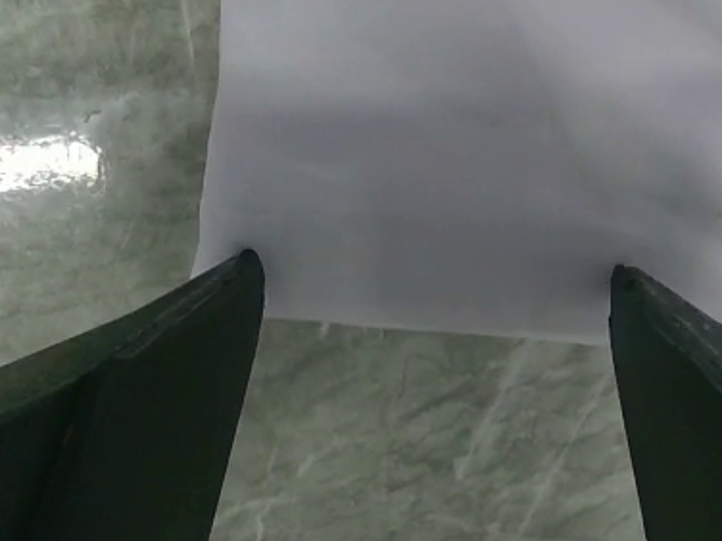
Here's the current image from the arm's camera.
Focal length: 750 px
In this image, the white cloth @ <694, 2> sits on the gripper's right.
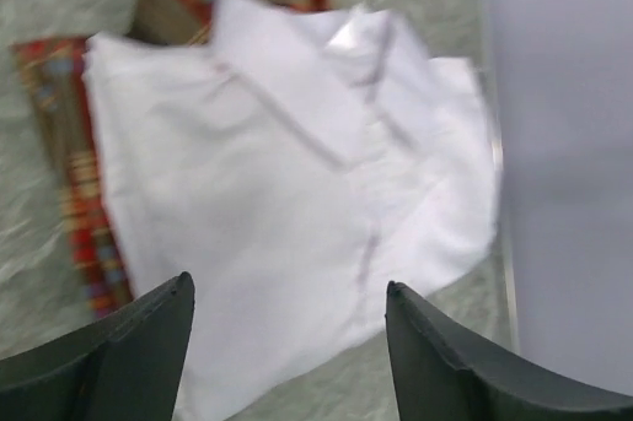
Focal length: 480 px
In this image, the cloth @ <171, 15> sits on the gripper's left.
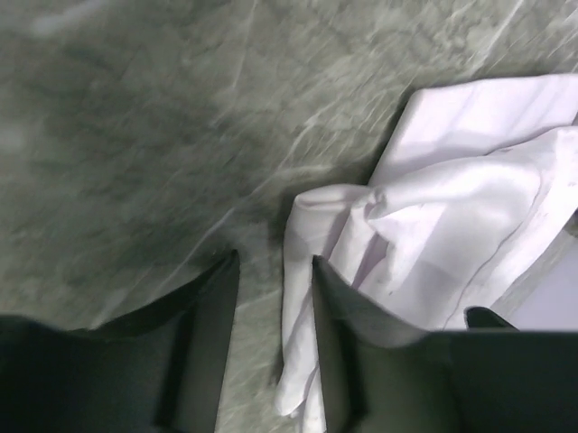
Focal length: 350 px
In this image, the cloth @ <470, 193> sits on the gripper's right.
